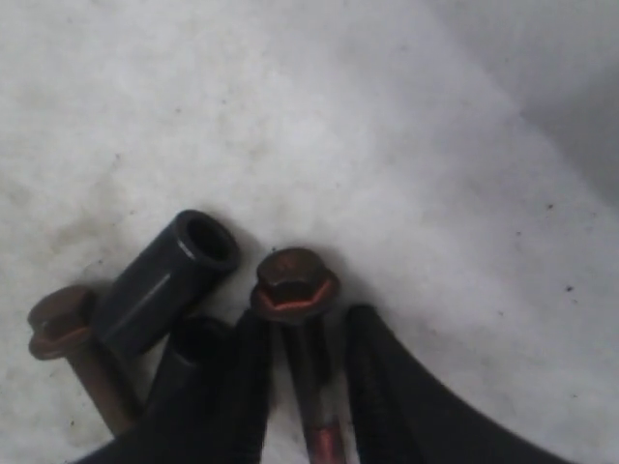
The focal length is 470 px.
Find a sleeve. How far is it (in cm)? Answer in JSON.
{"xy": [169, 275], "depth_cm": 10.1}
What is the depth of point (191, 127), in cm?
10.4
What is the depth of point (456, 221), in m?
0.10
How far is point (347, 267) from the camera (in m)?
0.11
